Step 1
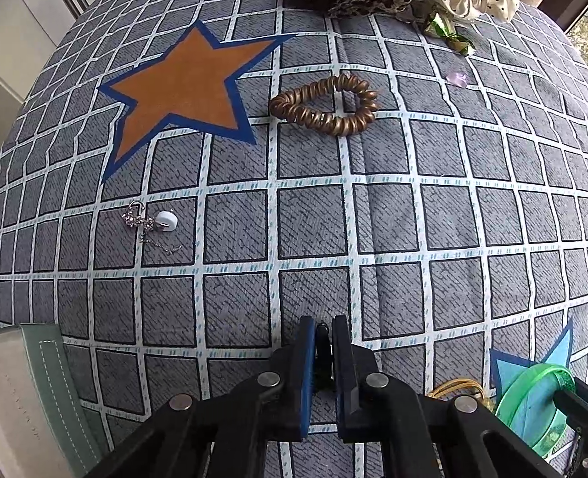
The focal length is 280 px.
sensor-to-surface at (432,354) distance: 13.0 cm
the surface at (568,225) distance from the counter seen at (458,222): 11.2 cm
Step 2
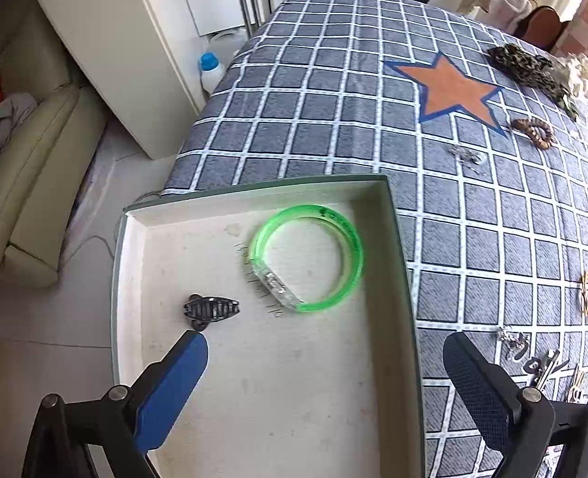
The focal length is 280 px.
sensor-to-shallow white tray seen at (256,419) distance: 17.4 cm
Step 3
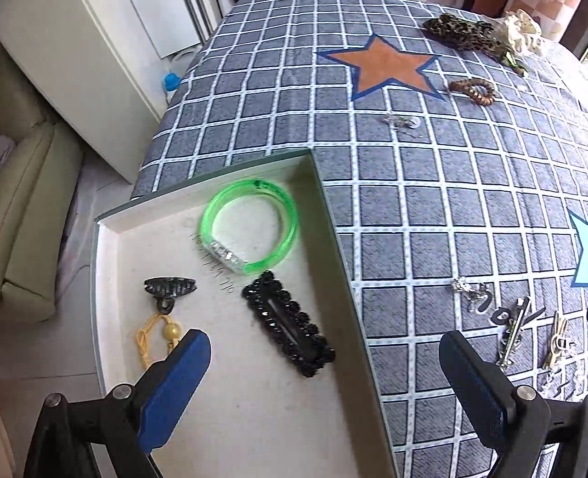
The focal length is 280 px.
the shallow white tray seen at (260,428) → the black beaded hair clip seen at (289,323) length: 8.6 cm
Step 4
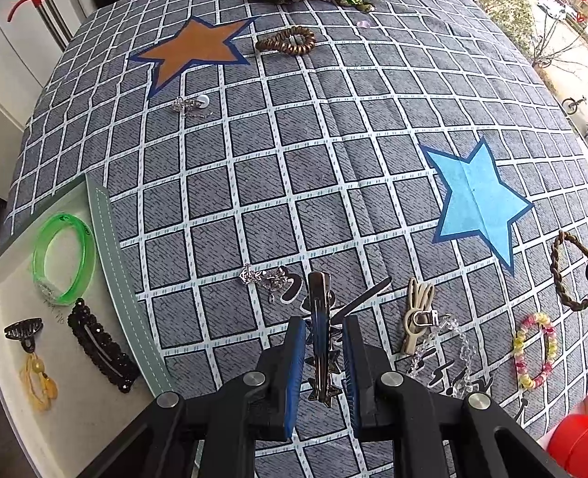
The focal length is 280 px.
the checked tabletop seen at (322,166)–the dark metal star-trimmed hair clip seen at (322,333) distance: 14.0 cm
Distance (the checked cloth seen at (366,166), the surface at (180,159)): 15.4 cm
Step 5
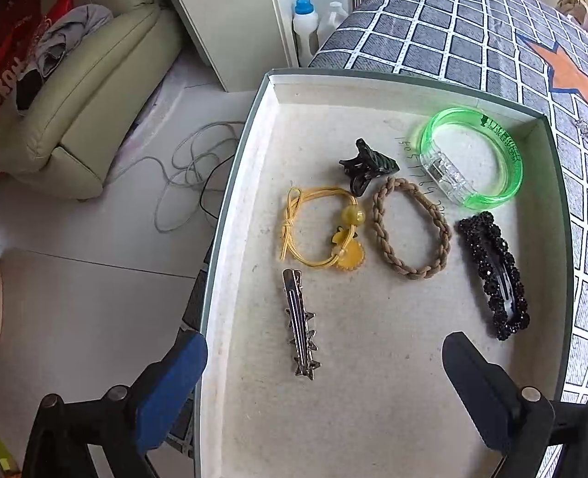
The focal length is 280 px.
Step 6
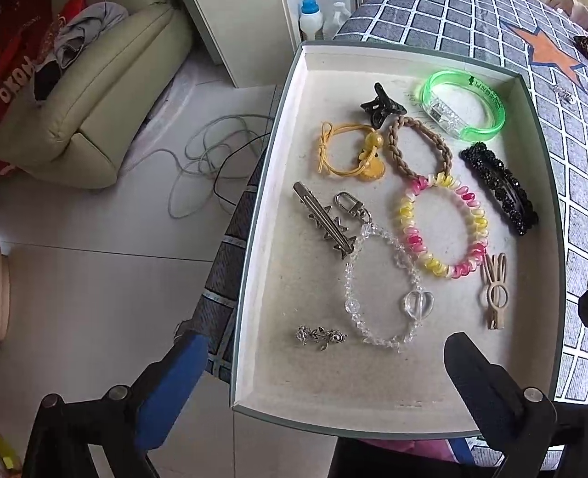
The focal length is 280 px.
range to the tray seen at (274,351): 18.5 cm
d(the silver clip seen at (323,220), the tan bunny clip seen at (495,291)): 13.5 cm
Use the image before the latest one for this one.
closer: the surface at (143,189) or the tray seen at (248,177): the tray seen at (248,177)
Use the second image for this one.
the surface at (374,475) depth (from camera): 15.0 cm
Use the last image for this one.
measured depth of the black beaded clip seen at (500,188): 17.1 cm
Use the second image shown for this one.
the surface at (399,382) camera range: 17.2 cm
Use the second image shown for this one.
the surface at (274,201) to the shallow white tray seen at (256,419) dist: 16.5 cm
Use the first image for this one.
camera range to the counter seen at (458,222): 14.5 cm
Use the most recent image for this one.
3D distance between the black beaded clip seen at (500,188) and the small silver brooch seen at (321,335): 17.2 cm
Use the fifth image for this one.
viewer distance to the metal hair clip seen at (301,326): 16.0 cm
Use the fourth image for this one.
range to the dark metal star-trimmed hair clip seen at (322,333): 11.9 cm
